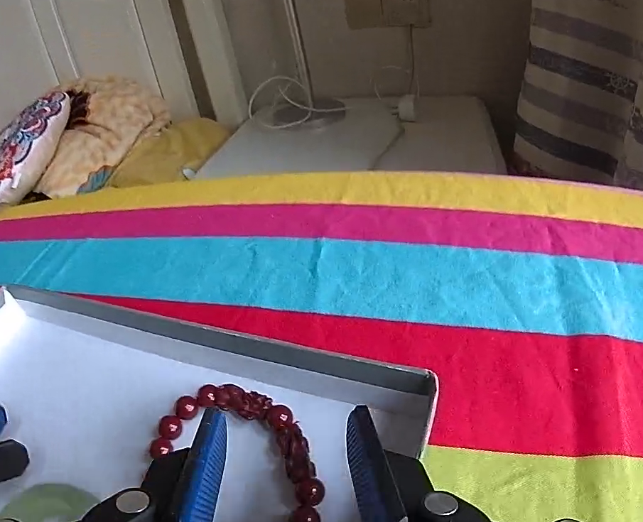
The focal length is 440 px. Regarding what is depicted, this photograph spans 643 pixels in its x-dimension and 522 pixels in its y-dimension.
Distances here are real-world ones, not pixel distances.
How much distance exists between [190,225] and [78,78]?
0.960 metres

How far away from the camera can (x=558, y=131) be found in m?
0.549

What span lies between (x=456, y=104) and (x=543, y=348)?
0.749 m

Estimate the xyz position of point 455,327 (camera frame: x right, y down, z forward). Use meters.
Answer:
(0.068, 0.032, 0.211)

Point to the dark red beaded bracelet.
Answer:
[244, 474]

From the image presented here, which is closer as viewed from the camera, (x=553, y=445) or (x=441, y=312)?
(x=553, y=445)

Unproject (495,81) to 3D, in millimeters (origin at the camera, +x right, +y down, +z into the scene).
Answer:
(374, -391, 833)

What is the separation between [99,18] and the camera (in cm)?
85.3

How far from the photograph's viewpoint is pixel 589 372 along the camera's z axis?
0.176m

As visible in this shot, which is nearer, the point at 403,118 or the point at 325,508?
the point at 325,508

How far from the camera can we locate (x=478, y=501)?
14.2cm

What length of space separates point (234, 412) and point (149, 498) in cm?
11.5

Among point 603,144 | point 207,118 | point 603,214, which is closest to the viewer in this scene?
point 603,214

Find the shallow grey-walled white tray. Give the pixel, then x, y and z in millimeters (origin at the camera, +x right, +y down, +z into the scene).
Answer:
(212, 342), at (-50, 37, 194)

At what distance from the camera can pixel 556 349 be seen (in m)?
0.190

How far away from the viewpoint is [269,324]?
0.760 feet

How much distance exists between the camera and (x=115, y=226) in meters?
0.347

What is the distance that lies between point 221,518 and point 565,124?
630 millimetres

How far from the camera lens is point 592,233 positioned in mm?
253
